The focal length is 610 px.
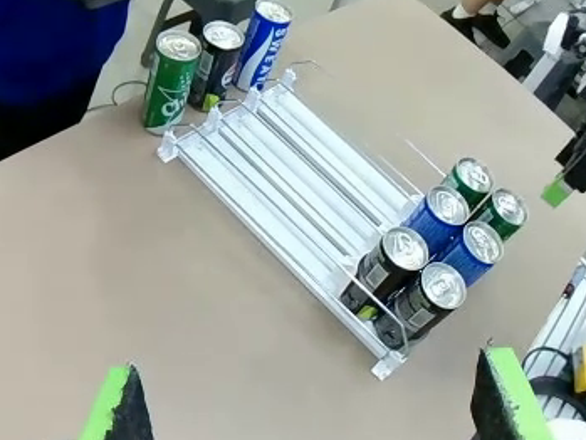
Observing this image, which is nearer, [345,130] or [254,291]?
[254,291]

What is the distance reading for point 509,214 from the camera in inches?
26.29

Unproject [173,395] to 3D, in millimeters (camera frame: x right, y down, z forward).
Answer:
(-116, 173, 573)

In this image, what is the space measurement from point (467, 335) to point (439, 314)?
16.0 centimetres

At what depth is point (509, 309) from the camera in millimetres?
785

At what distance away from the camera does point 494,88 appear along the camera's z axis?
1.080 meters

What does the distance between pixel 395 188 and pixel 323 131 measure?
12.7 centimetres

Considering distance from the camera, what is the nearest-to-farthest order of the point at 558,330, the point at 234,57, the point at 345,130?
1. the point at 234,57
2. the point at 345,130
3. the point at 558,330

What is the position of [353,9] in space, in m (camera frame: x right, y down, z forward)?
(0.113, -0.384, 1.066)

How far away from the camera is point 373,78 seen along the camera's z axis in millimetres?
962

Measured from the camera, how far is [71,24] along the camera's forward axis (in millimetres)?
848

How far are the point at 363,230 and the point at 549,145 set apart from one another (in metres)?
0.493

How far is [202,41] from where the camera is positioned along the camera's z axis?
2.368 ft

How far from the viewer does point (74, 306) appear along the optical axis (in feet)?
1.926

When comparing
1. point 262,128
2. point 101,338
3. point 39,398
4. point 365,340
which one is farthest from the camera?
point 262,128

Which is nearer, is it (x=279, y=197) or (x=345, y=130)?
(x=279, y=197)

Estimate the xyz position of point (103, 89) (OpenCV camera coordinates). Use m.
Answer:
(-0.645, -0.443, 1.975)

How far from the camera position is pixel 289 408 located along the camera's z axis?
1.992 feet

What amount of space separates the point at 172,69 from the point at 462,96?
0.563 m

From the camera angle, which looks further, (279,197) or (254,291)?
(279,197)

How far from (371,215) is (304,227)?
3.98 inches

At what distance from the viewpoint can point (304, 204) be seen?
0.755 metres

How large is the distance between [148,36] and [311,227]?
5.692 feet
